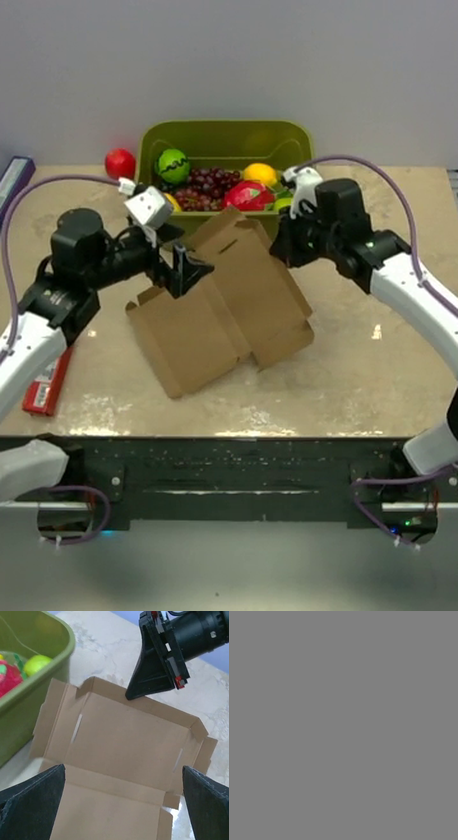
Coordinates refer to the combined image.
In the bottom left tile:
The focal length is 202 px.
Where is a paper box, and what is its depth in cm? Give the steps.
Position in the image: (120, 745)
Edges: (30, 752), (178, 807)
Size in pixels = √((178 − 30)² + (807 − 752)²) = 158 px
Physical size ≈ 28.7 cm
Depth = focal length × physical size / size in pixels = 202 × 28.7 / 158 = 36.7 cm
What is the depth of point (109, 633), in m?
0.651
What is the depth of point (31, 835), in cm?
9.9
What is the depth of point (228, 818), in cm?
7.7
